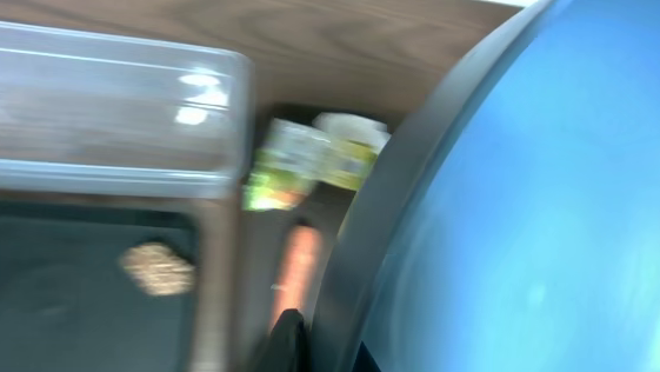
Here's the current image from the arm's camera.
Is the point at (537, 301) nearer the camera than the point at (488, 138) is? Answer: No
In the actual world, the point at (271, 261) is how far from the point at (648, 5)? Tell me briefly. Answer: The Euclidean distance from the point at (271, 261) to the point at (648, 5) measures 36.3 centimetres.
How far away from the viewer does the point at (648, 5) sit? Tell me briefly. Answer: Along the camera's viewing axis, the point at (648, 5) is 11.1 centimetres out.
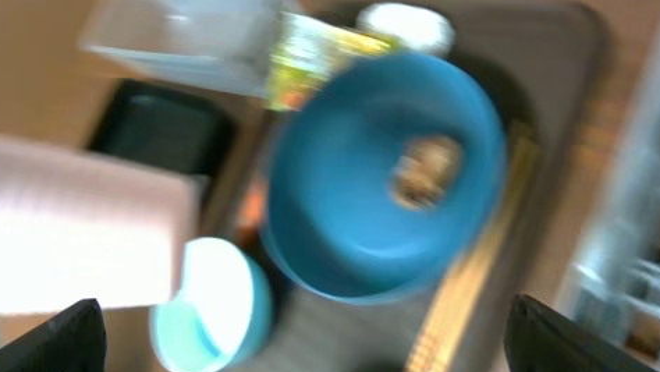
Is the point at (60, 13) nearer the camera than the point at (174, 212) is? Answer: No
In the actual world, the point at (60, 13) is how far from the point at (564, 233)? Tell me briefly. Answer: The Euclidean distance from the point at (60, 13) to the point at (564, 233) measures 95.1 centimetres.
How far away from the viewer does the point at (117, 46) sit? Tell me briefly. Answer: Along the camera's viewing axis, the point at (117, 46) is 64.9 centimetres out.
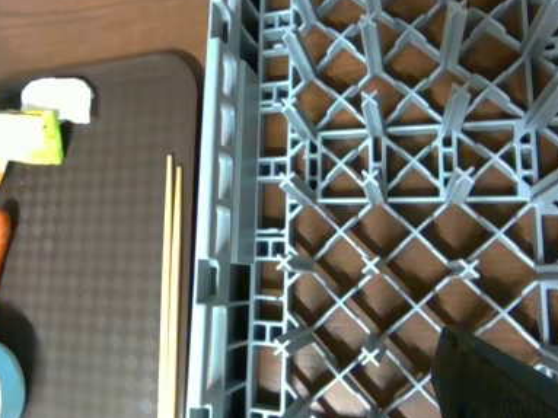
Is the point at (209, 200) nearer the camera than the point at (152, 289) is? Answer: Yes
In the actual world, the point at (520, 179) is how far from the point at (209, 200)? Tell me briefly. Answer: The Euclidean distance from the point at (520, 179) to the point at (209, 200) measures 21.7 centimetres.
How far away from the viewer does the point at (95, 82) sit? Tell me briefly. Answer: Along the camera's viewing axis, the point at (95, 82) is 47.3 centimetres out.
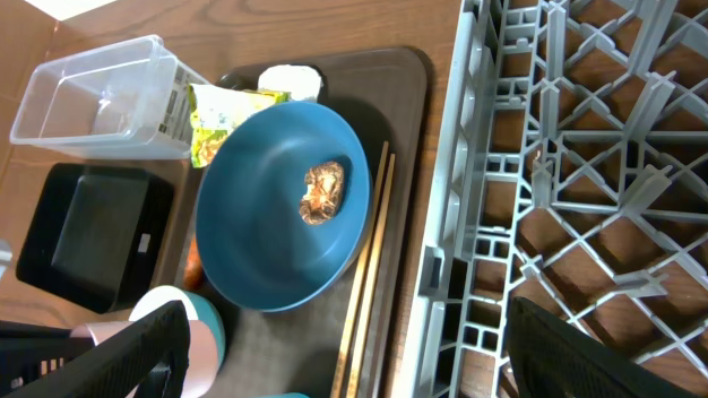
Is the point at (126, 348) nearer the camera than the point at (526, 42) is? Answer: Yes
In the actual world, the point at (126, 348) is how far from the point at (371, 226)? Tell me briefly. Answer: The Euclidean distance from the point at (126, 348) to the point at (371, 226) measures 27.3 centimetres.
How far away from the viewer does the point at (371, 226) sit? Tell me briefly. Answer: Along the camera's viewing axis, the point at (371, 226) is 33.5 centimetres out.
